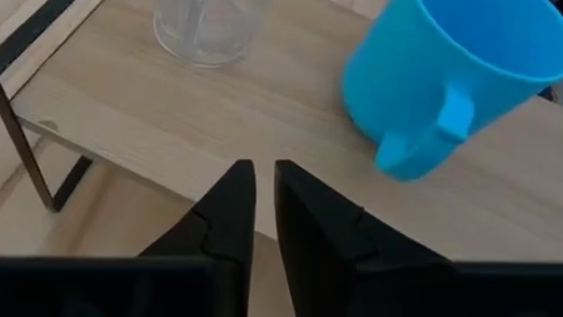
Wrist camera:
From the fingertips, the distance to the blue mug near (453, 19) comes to 0.201m.
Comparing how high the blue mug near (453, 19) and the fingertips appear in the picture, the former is higher.
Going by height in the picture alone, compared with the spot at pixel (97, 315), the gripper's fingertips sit higher.
